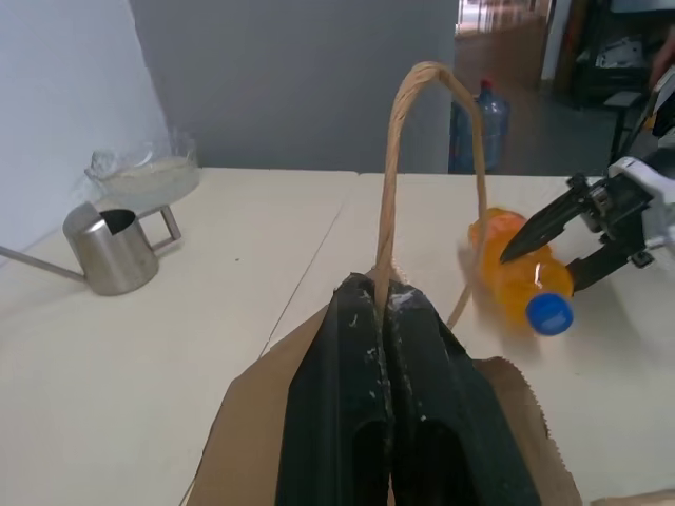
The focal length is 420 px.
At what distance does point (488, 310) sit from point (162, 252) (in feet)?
1.30

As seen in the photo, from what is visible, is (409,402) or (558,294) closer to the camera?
(409,402)

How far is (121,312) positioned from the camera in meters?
0.44

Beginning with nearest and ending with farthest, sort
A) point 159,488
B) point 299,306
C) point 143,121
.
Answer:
1. point 159,488
2. point 299,306
3. point 143,121

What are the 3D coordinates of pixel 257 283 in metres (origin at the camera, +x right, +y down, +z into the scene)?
(-0.088, 0.032, 0.456)

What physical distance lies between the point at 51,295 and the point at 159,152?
1.137 feet

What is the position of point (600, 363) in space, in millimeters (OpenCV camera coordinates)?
(201, 84, 315)

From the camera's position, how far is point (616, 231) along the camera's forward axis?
0.30 m

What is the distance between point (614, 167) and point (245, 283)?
0.36 m

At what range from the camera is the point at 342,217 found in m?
0.55

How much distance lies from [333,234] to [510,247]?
0.23 metres

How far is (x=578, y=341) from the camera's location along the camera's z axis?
332mm

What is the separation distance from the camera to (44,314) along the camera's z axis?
0.45 meters

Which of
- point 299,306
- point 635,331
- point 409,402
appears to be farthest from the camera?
point 299,306

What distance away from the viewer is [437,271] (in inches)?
16.91

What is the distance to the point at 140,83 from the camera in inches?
29.39

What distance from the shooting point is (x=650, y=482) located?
242 mm

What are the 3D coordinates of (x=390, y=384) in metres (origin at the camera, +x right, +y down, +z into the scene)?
(0.008, 0.021, 0.066)

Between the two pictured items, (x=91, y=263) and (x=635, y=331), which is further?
(x=91, y=263)

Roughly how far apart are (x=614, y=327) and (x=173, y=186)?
1.987ft

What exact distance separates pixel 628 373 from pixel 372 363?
32.7cm

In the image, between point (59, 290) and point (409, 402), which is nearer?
point (409, 402)

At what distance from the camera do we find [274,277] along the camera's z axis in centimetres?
46.0
